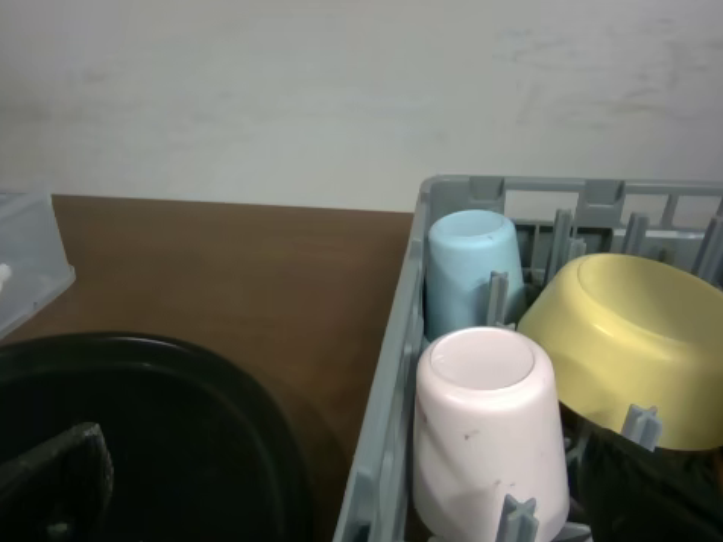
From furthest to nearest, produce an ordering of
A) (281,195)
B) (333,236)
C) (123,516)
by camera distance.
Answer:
1. (281,195)
2. (333,236)
3. (123,516)

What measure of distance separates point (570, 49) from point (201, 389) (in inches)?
19.00

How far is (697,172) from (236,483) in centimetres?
55.6

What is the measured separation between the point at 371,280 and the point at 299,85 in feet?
0.86

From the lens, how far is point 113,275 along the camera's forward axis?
1.695ft

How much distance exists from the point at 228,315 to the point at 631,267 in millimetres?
321

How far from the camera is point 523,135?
56.2 centimetres

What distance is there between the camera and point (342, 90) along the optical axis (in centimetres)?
58.0

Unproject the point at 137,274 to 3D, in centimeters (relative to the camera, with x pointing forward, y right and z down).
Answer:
(51.9, -24.1, 0.3)

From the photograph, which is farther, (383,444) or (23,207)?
(23,207)

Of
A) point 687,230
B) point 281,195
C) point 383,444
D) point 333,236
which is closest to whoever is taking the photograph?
point 383,444

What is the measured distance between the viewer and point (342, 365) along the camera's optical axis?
0.38 meters

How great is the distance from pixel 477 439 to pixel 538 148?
0.45 metres

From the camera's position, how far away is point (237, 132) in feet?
2.08

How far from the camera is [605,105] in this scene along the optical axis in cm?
52.9

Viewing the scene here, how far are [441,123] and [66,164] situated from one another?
554 millimetres

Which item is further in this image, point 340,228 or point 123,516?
point 340,228

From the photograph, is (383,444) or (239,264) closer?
(383,444)

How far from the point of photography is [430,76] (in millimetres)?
552

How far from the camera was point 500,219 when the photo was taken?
13.39 inches

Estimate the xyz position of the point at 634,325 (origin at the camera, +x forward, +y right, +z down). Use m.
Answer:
(0.240, 0.130, 0.026)

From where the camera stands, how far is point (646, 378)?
233 millimetres

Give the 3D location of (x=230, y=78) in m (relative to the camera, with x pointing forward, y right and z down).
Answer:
(0.602, -0.163, -0.239)
